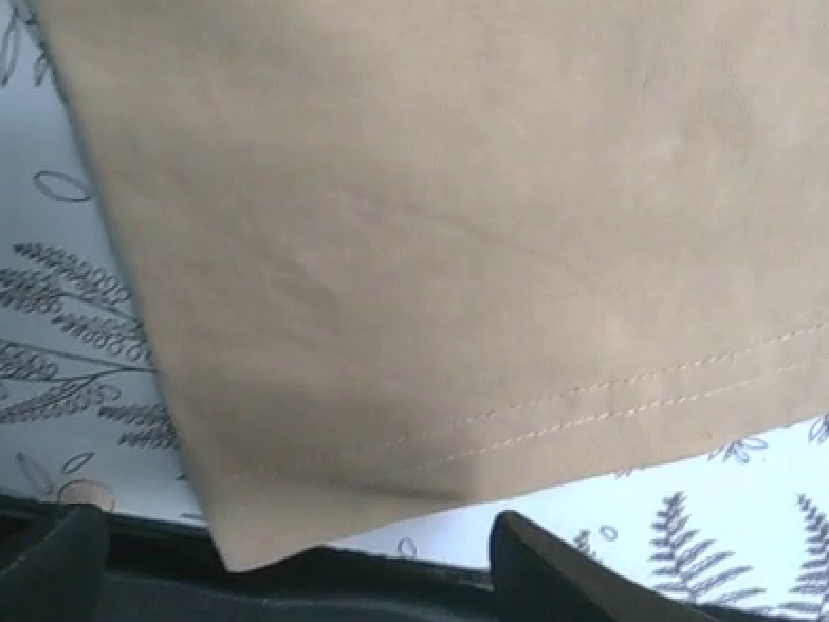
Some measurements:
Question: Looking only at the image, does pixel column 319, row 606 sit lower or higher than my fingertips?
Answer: lower

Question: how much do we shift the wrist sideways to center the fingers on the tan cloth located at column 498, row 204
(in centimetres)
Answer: right by 3.3

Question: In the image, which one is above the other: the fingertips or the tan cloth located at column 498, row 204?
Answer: the tan cloth located at column 498, row 204

